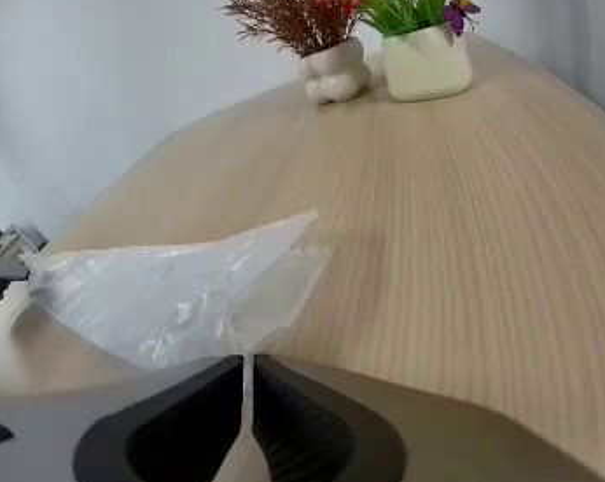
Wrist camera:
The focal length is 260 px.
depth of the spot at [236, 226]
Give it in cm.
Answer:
23.0 cm
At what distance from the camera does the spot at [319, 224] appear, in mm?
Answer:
192 mm
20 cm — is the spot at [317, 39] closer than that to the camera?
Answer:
no
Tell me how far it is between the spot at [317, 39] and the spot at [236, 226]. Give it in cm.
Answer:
30.3 cm
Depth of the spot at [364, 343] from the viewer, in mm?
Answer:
121 mm
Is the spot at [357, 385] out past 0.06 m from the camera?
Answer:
yes
